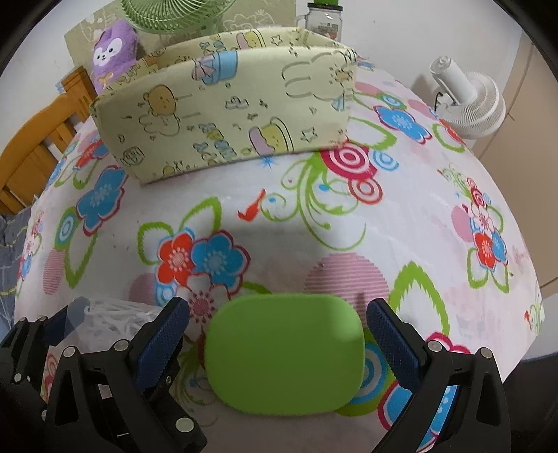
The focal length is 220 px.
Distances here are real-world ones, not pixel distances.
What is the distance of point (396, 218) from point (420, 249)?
0.031 m

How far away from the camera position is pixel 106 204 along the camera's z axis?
0.166 m

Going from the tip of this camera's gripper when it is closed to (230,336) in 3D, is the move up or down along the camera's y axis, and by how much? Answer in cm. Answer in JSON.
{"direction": "down", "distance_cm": 1.9}

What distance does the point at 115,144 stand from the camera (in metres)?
0.118

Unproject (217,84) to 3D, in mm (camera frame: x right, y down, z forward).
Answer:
(-37, -95, 104)

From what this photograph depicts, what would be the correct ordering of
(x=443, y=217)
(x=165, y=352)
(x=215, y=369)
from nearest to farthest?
1. (x=165, y=352)
2. (x=215, y=369)
3. (x=443, y=217)

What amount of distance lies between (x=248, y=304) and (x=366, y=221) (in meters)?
0.100

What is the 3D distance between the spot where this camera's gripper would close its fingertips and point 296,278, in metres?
0.016

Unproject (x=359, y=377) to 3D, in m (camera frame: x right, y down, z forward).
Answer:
(0.046, 0.078, 0.096)

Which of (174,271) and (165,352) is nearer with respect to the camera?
(165,352)

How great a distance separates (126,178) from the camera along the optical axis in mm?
180

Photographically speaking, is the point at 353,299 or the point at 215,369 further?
the point at 353,299

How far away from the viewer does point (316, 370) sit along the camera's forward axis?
0.101 m

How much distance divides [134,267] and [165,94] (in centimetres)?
12.4

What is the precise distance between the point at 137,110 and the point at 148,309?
133mm

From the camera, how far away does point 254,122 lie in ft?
0.452

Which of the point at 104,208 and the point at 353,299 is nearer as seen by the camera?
the point at 353,299

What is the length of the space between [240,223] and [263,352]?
8.7cm

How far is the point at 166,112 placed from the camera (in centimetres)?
11.1

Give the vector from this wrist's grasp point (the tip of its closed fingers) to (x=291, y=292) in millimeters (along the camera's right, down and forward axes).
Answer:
(7, -4, -2)

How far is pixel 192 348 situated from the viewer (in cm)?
11.2

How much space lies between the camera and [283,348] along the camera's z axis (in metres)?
0.107

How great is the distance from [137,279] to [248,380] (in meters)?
0.105

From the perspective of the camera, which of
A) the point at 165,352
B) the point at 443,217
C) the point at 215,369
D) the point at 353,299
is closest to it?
the point at 165,352

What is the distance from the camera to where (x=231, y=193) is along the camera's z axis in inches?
6.36

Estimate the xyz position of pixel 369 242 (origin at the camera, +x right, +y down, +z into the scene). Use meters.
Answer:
(0.064, 0.002, 0.140)

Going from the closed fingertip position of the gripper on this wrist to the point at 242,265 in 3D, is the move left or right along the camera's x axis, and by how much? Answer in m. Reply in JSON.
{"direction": "left", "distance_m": 0.023}
